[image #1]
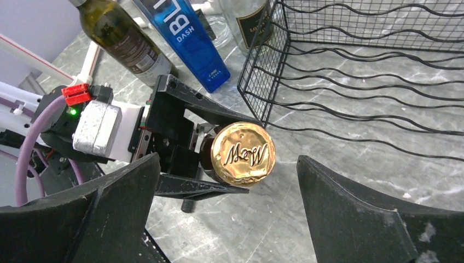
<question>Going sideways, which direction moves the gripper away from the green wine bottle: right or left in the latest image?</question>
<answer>right</answer>
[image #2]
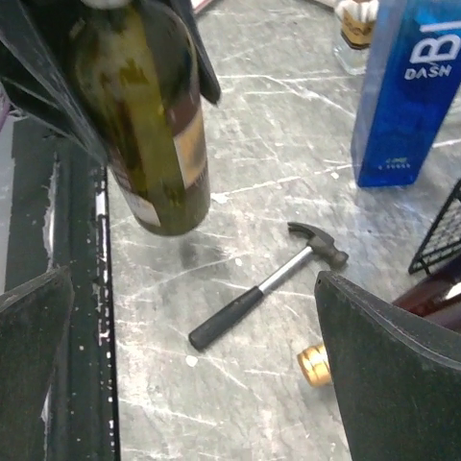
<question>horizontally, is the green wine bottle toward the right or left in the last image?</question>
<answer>left</answer>
